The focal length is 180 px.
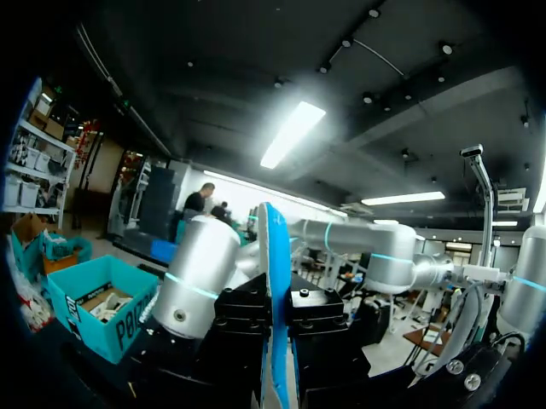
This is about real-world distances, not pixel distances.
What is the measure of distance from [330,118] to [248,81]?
4.436 feet

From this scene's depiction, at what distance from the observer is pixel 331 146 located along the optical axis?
2.907 metres

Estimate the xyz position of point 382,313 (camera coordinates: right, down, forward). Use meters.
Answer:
(1.228, 1.232, 1.604)

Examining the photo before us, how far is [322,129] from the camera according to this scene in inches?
108.25

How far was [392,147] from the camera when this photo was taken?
2615mm

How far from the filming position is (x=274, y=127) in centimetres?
306.9

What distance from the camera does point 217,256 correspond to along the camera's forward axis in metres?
0.259

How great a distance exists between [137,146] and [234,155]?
3018mm

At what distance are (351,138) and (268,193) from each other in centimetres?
332.1

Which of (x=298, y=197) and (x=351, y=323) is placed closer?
(x=351, y=323)

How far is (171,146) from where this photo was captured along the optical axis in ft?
13.459

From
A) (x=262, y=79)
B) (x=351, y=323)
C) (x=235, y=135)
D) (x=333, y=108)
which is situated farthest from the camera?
(x=235, y=135)

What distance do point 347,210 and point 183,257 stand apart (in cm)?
553.9

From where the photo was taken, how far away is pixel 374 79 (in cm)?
145.9

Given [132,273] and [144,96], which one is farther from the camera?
[144,96]

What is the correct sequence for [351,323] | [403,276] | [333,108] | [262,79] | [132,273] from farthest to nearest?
[333,108], [262,79], [351,323], [132,273], [403,276]

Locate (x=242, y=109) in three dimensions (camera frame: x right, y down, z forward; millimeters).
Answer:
(-622, -1745, 2752)

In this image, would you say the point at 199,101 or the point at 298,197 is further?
the point at 298,197

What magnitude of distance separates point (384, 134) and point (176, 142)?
468.0 cm

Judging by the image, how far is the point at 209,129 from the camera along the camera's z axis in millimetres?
3706

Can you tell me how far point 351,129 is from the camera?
2.370 m

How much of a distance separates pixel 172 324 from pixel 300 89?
2.630 meters

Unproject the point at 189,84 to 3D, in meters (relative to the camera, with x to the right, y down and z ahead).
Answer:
(-1.500, -2.116, 2.233)
